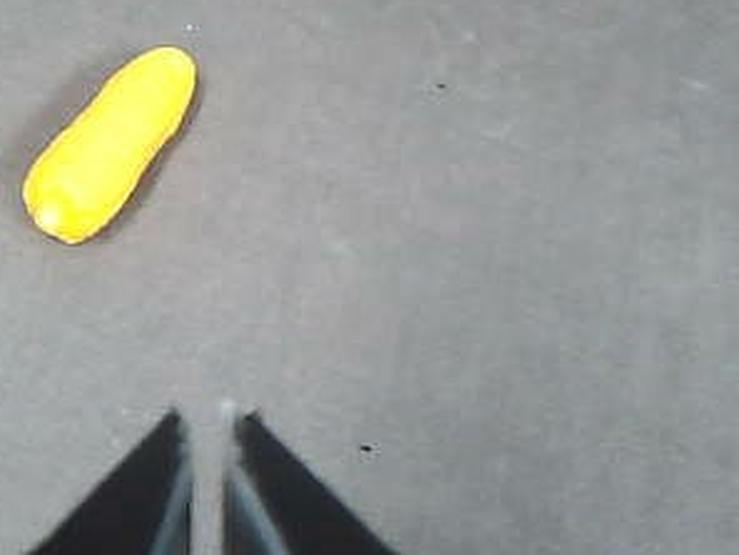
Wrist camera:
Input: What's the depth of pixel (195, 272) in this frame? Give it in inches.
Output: 21 inches
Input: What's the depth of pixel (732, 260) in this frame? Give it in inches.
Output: 26 inches
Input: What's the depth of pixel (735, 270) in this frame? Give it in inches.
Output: 26 inches
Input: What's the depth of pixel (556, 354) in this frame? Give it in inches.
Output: 23 inches
